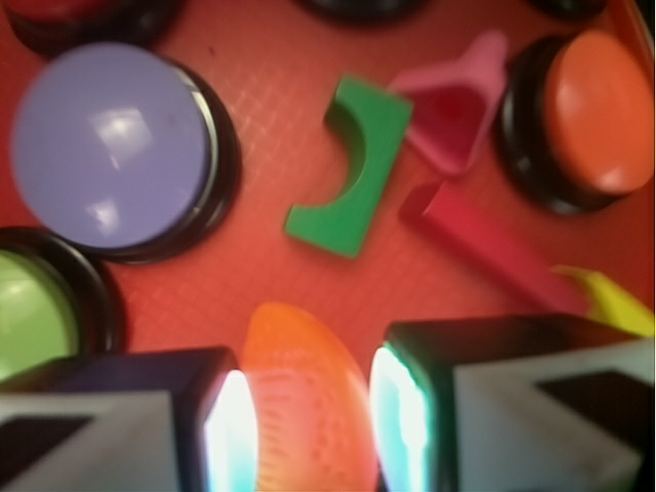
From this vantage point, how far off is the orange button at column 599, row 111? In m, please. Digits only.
0.129
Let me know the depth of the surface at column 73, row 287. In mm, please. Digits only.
127
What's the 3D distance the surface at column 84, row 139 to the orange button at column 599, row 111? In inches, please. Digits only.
7.8
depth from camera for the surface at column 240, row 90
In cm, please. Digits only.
14.6
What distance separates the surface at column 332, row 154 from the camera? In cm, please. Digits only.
15.2
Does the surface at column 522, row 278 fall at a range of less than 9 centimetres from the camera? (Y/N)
N.
